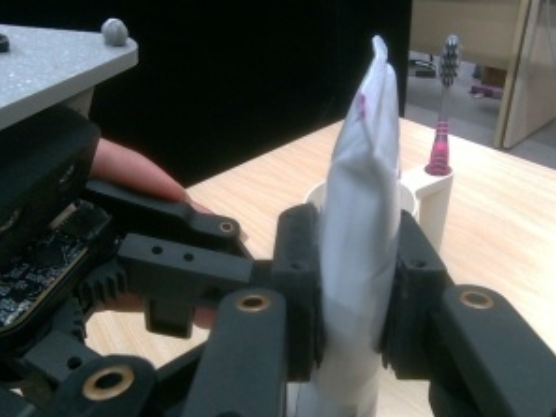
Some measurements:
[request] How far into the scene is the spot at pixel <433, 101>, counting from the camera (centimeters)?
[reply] 198 cm
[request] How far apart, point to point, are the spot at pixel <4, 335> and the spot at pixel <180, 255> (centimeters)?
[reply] 5 cm
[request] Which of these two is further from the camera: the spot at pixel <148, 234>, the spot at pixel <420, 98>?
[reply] the spot at pixel <420, 98>
